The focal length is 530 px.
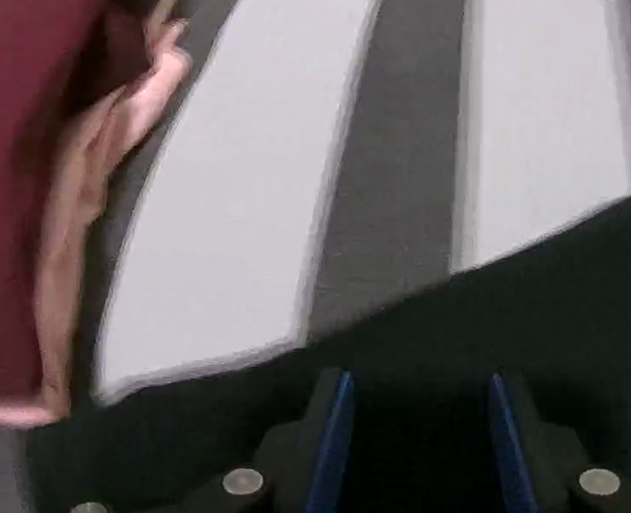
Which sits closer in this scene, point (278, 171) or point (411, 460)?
point (411, 460)

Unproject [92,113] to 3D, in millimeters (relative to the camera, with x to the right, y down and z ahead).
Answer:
(-73, -44, 154)

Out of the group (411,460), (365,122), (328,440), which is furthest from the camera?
(365,122)

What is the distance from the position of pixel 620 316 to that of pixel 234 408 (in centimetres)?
10.2

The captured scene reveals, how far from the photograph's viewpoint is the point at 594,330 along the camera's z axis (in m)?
0.12

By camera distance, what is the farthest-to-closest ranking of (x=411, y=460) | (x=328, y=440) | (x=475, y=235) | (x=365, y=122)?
(x=365, y=122) → (x=475, y=235) → (x=411, y=460) → (x=328, y=440)

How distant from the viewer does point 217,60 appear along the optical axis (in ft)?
0.62

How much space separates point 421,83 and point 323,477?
0.13 m

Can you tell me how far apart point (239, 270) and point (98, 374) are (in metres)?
0.05

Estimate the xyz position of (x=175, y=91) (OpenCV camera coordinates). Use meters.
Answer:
(-0.053, -0.060, 0.184)

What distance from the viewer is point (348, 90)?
0.17 meters

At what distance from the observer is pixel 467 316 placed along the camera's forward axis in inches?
5.06

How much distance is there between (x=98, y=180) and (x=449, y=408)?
12.4 centimetres

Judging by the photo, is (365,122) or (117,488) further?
(365,122)

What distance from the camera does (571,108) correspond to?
152 millimetres

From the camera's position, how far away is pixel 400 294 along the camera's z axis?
0.14 metres

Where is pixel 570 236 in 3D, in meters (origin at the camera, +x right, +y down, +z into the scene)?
(0.069, -0.005, 0.131)

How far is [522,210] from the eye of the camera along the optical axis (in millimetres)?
139

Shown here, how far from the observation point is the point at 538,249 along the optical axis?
0.13 metres

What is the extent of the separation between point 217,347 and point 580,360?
94 mm

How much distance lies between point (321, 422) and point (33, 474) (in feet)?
0.32

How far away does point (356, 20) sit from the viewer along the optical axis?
7.31 inches

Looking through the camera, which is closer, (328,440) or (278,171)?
(328,440)
